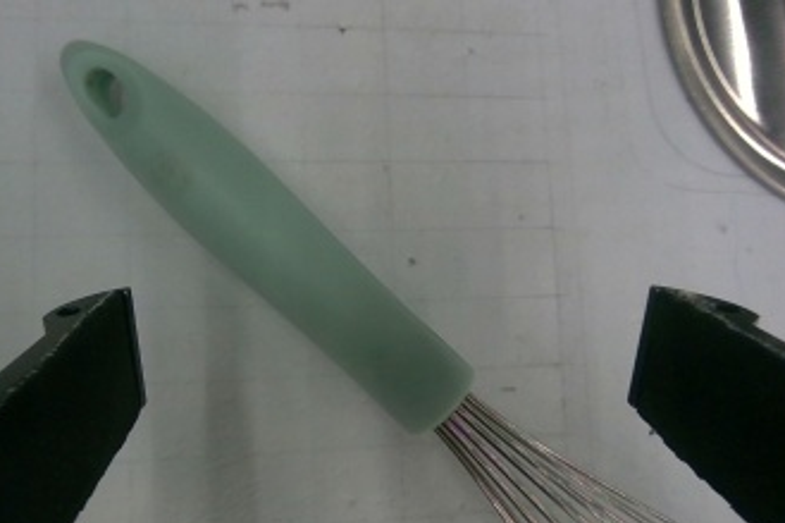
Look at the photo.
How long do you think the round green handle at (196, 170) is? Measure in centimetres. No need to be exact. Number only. 14
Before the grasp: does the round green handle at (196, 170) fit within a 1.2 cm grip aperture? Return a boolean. False
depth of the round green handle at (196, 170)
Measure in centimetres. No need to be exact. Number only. 12
